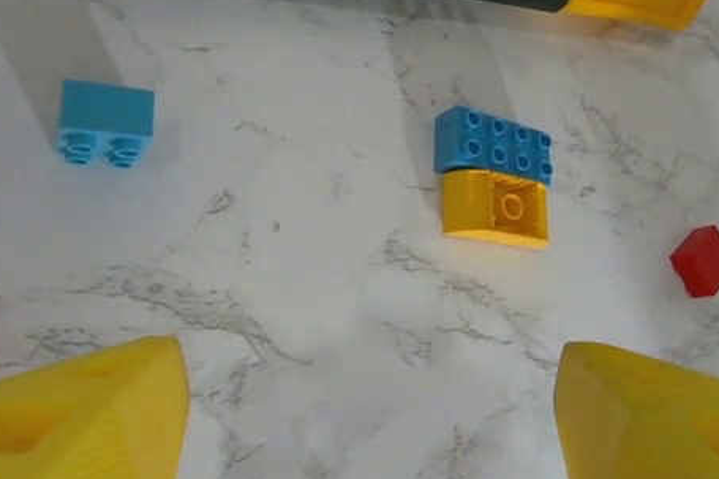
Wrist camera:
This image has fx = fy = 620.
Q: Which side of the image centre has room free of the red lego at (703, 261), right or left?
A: Left
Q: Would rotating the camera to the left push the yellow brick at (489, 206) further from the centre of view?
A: Yes
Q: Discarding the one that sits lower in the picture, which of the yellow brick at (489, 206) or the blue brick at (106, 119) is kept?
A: The blue brick
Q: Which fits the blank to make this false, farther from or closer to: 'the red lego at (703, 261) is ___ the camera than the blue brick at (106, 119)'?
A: Closer to
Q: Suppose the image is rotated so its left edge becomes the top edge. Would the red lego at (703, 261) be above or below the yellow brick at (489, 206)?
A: Below
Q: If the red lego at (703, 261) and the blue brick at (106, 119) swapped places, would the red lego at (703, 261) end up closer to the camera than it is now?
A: Yes
